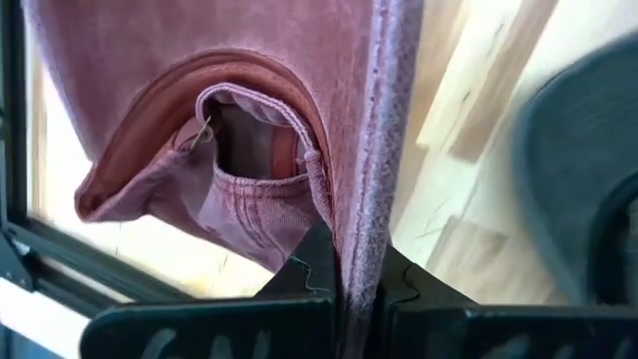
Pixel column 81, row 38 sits 13.2 cm from the camera.
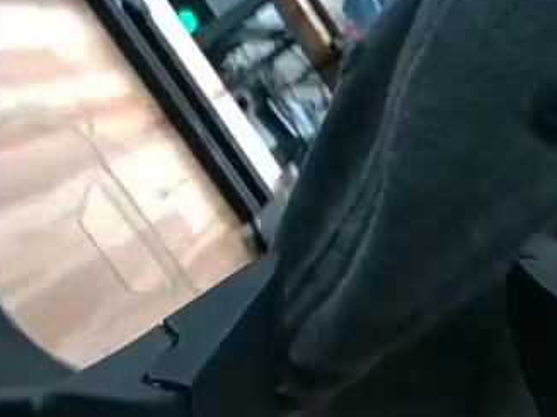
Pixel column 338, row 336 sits 10.0 cm from the camera.
